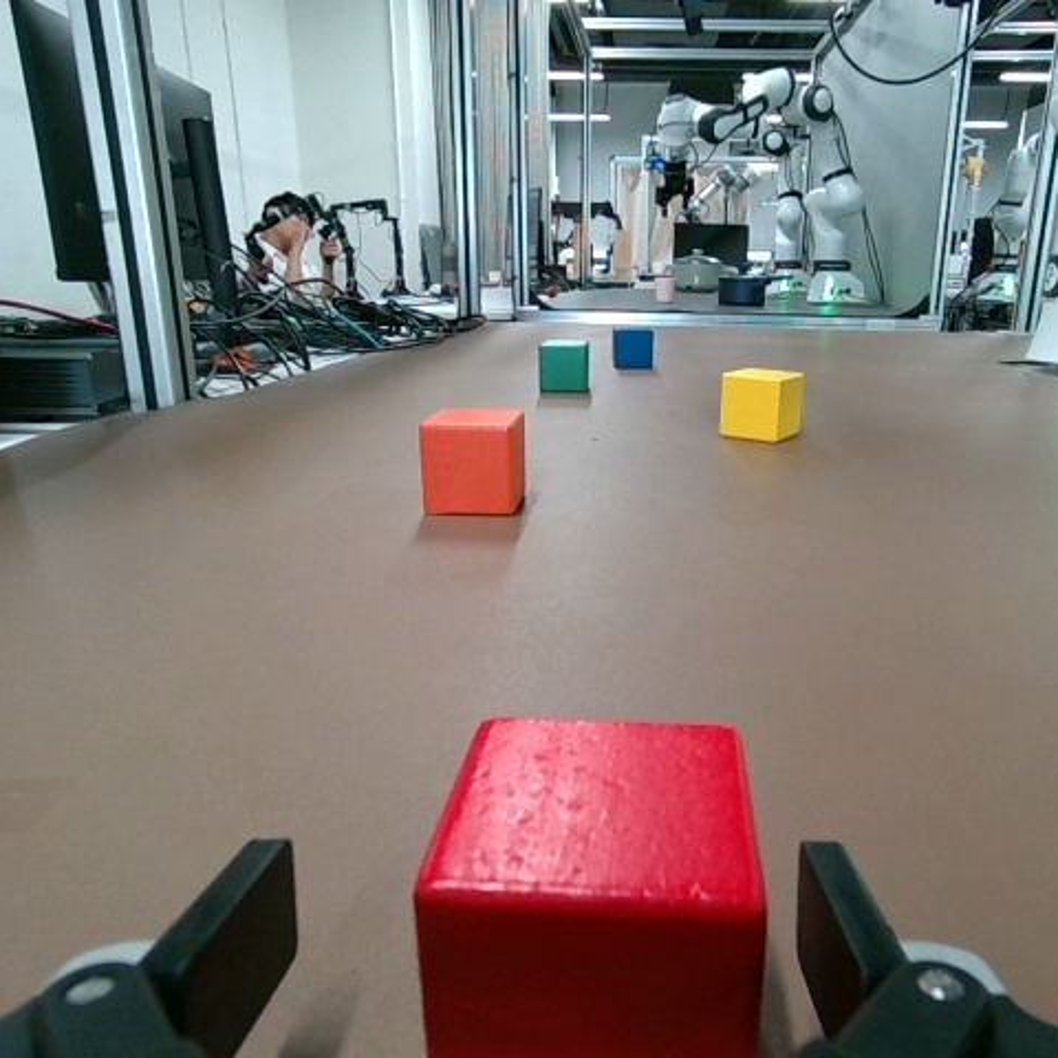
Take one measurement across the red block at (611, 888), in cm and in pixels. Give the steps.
True size ~ 4.9 cm
Endpoints: (417, 888), (763, 888)
Size in the image = 763 - 417 = 346 px
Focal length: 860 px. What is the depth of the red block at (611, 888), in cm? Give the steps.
Distance = focal length * true size / size in the image = 860 * 4.9 / 346 = 12.2 cm
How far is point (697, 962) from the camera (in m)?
0.119
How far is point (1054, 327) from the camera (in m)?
1.120
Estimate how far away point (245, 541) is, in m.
0.414
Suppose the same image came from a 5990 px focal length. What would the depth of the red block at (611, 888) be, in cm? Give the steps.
Distance = focal length * true size / size in the image = 5990 * 4.9 / 346 = 84.8 cm
